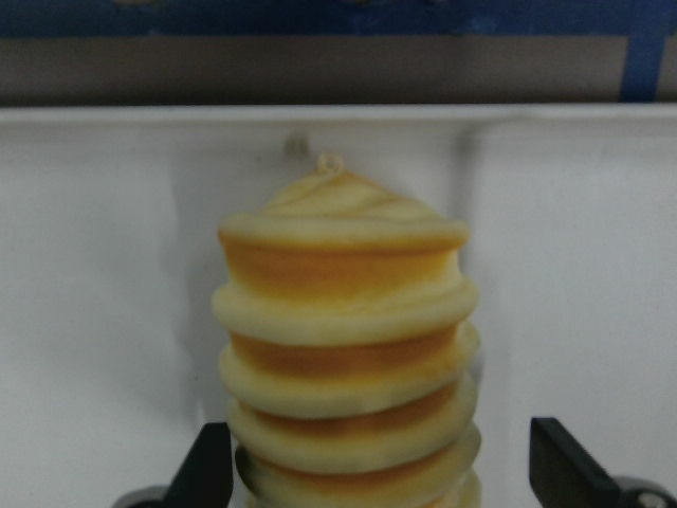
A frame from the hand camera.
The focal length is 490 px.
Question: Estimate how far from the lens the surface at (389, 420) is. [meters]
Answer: 0.109 meters, roughly.

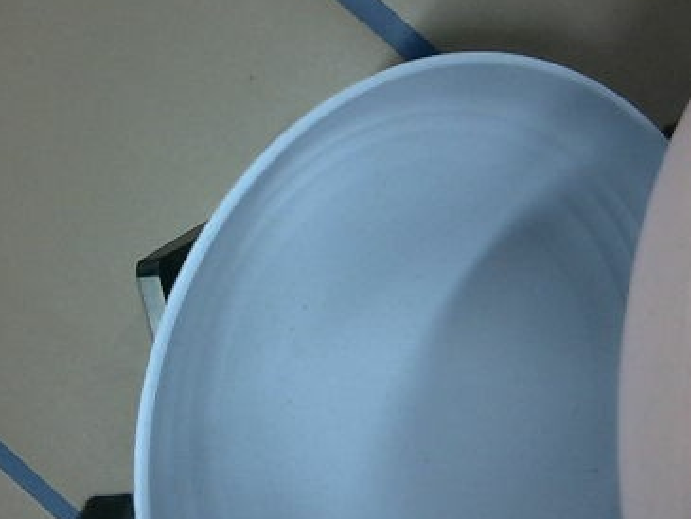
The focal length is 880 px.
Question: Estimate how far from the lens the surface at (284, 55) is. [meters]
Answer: 0.307 meters, roughly.

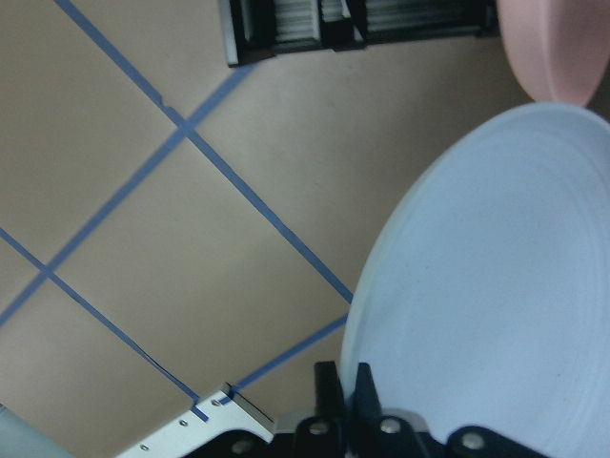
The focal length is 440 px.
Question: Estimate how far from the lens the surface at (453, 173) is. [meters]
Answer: 0.196 meters, roughly.

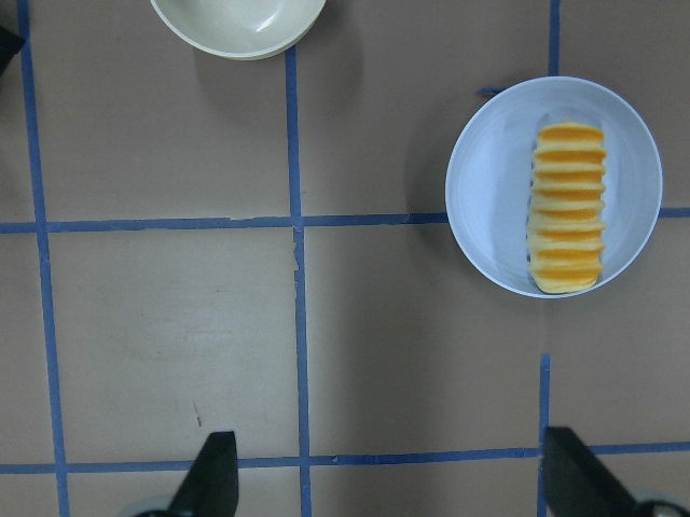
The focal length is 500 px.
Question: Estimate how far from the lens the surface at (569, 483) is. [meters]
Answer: 0.127 meters, roughly.

